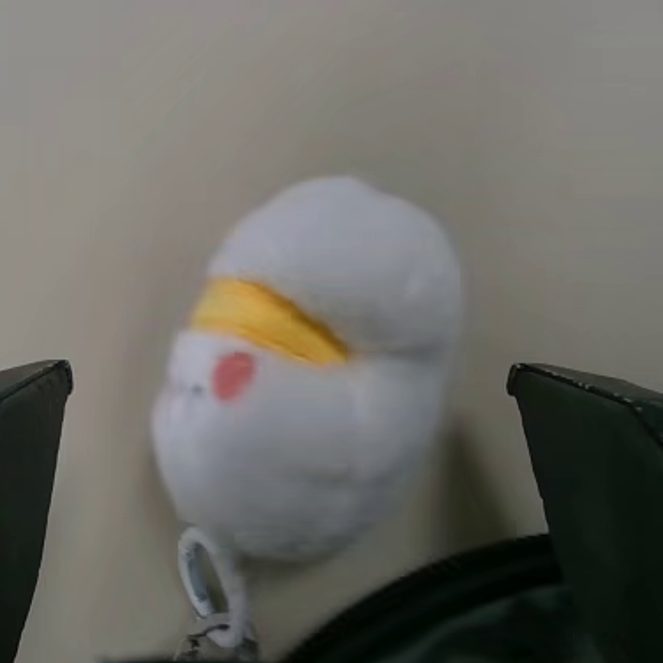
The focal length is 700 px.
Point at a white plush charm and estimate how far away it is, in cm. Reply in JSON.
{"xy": [298, 409], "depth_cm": 10.9}
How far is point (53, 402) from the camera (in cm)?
9.5
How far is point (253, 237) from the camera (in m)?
0.12
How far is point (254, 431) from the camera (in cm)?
10.9
